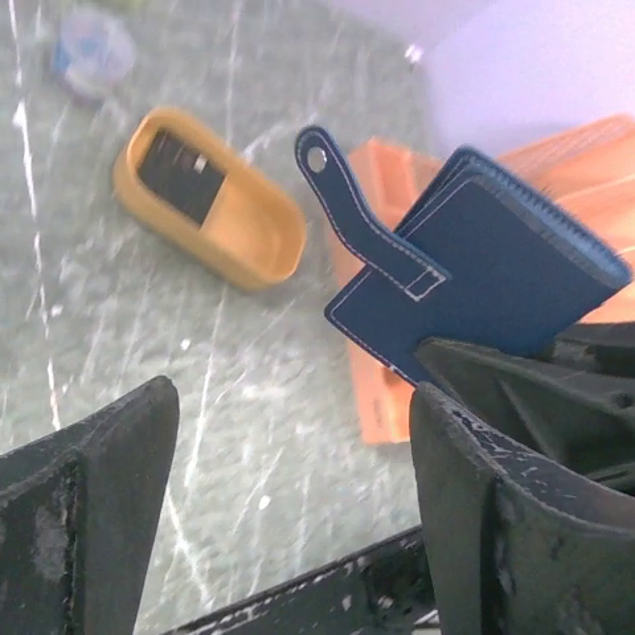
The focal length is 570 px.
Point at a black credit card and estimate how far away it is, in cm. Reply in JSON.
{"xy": [179, 172], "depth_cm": 52.0}
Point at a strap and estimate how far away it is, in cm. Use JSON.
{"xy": [385, 252], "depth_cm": 22.3}
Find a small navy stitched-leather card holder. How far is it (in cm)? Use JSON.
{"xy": [491, 270], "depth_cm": 21.9}
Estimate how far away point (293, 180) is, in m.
0.657
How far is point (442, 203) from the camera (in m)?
0.208
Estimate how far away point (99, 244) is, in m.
0.479
